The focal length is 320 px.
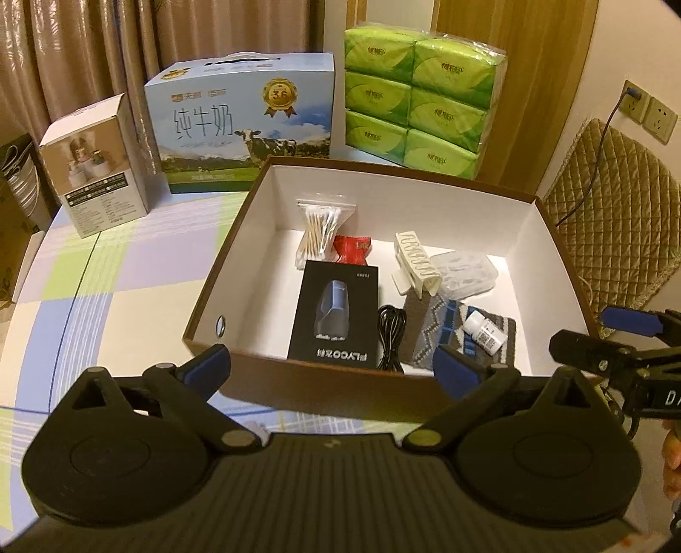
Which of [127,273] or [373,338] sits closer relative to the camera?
[373,338]

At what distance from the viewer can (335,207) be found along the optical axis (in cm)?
38.6

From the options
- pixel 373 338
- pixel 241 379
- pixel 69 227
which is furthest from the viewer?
pixel 69 227

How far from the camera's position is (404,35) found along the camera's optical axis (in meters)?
0.387

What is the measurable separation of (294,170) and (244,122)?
0.126 metres

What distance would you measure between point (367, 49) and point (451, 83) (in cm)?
15.2

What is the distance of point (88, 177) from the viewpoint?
1.134 feet

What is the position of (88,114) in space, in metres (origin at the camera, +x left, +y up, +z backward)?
(0.355, 0.229, -0.317)

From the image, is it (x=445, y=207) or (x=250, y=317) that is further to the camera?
(x=445, y=207)

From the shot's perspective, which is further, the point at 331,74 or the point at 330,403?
the point at 331,74

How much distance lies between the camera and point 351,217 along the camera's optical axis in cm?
40.2

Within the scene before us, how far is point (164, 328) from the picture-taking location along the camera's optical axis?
1.073 ft

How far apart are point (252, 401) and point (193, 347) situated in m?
0.106

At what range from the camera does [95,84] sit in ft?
2.750

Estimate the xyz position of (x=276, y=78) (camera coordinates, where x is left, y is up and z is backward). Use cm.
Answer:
(7.2, 25.1, -35.5)

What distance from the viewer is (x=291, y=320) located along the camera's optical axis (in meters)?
0.345

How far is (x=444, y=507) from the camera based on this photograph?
1.58 inches

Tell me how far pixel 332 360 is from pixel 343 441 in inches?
8.36

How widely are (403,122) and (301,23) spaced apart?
2.897 ft

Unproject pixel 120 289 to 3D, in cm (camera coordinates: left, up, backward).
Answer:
(28.2, -2.4, -35.5)

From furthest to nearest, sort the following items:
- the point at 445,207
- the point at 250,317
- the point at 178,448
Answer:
1. the point at 445,207
2. the point at 250,317
3. the point at 178,448

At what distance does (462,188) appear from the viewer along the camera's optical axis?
0.347 m

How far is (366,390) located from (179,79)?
1.424ft
